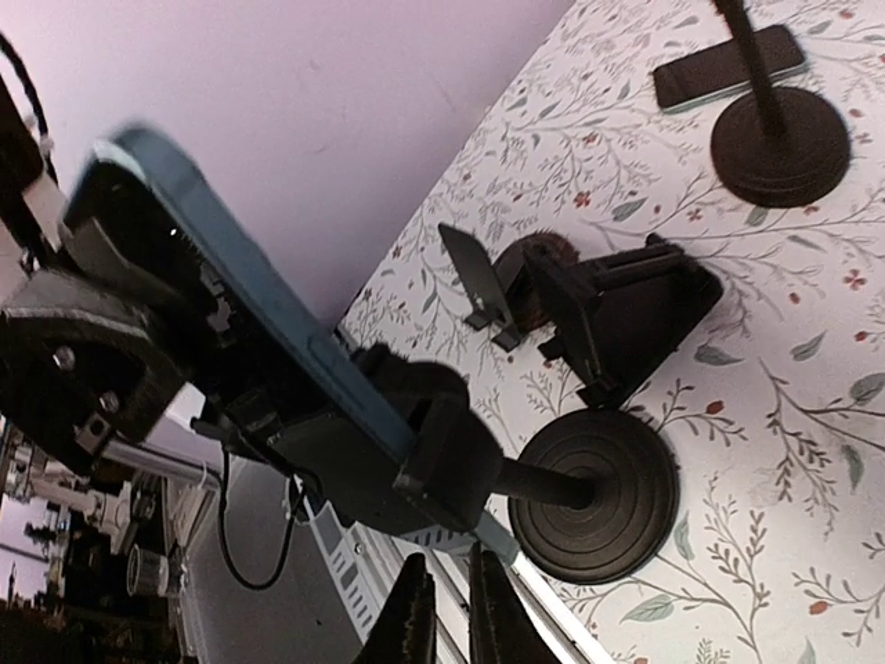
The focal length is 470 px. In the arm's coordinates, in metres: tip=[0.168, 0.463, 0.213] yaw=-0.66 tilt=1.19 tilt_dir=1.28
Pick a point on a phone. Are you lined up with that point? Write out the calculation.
Phone: pixel (708, 75)
Spot straight below the gripper: (689, 572)
Offset right in the image ~ 0.150 m
Offset up in the image ~ 0.355 m
Image right, in the arm's axes = (cos(yaw), sin(yaw)) = (cos(-0.66), sin(-0.66)) = (0.790, -0.613)
Image up, in the arm's axes = (-sin(yaw), cos(yaw)) = (0.613, 0.790)
Move = offset right * image right + offset up * image up = 0.150 * (0.790, -0.613) + 0.355 * (0.613, 0.790) = (0.336, 0.189) m
New position = tip + move = (0.168, 0.463) + (0.336, 0.189) = (0.504, 0.652) m
Length of the move = sqrt(0.336**2 + 0.189**2) = 0.386 m
Lined up (within 0.02 m)? 0.386 >= 0.02, so no
